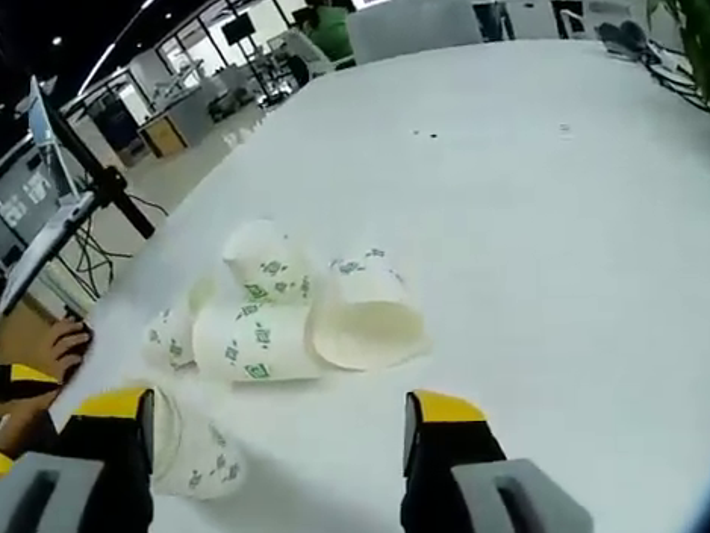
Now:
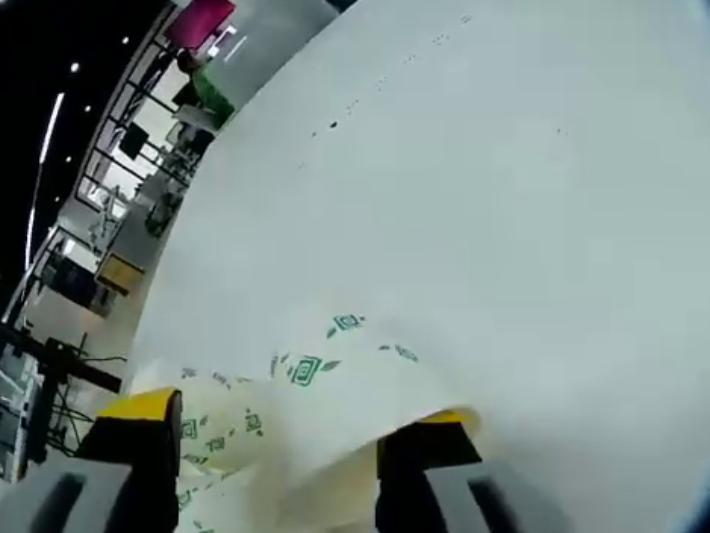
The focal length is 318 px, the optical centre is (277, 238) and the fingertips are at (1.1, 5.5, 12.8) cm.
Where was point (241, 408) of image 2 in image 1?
[302, 272]
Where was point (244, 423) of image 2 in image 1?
[301, 282]
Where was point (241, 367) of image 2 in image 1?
[299, 249]
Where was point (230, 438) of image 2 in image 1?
[290, 288]
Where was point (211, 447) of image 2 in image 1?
[276, 287]
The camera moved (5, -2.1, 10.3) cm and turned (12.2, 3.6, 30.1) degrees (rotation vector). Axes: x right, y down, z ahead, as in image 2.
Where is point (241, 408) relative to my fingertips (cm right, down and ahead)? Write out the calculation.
Match in image 1: (302, 272)
Lens distortion: too large to triangulate
Depth ~ 15.2 cm
Right of the camera ~ -1.9 cm
Down from the camera ~ 9.1 cm
Offset = (right, down, depth) - fingertips = (-1.9, 9.1, 15.2) - (1.1, 5.5, 12.8) = (-3.0, 3.6, 2.4) cm
Between the fingers? no
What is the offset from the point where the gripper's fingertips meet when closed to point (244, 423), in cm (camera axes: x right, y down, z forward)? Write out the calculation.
Match in image 1: (301, 282)
Lens distortion: too large to triangulate
Depth ~ 14.7 cm
Right of the camera ~ -1.7 cm
Down from the camera ~ 9.8 cm
Offset = (right, down, depth) - fingertips = (-1.7, 9.8, 14.7) - (1.1, 5.5, 12.8) = (-2.8, 4.3, 1.9) cm
Between the fingers? no
